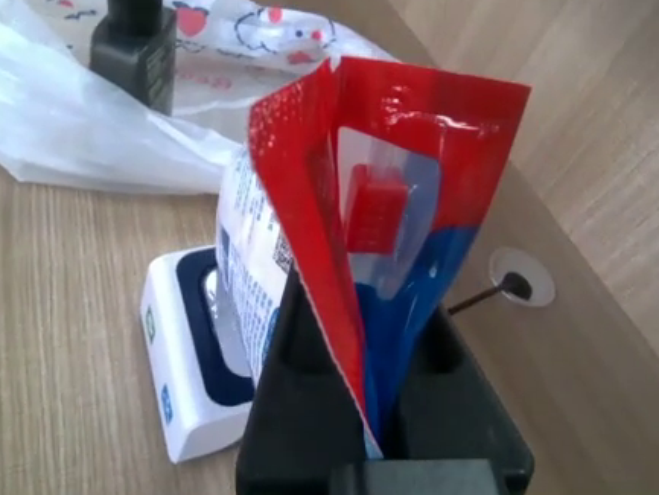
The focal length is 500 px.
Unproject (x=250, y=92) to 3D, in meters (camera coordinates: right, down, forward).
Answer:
(-0.071, -0.140, 0.440)

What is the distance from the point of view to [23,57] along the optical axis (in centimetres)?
26.2

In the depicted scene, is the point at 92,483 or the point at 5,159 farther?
the point at 5,159

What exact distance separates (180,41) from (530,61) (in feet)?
1.04

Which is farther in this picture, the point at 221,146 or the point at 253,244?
the point at 221,146

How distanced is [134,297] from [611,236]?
0.37 meters

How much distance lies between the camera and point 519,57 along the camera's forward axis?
47.9cm

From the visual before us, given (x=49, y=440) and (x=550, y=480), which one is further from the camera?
(x=550, y=480)

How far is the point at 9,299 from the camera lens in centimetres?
26.6

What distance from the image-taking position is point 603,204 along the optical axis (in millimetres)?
419

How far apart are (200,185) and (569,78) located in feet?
1.08

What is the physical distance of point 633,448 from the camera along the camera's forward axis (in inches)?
13.09

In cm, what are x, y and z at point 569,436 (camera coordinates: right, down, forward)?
(15.4, 12.1, 32.4)

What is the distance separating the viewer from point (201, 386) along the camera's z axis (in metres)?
0.21

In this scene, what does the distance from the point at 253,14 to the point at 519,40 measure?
0.825 feet

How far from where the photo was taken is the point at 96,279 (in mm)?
290

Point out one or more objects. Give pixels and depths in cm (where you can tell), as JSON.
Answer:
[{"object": "packet", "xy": [381, 238]}, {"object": "scanner", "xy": [198, 375], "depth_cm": 21.7}]

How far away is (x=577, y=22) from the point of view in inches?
16.81
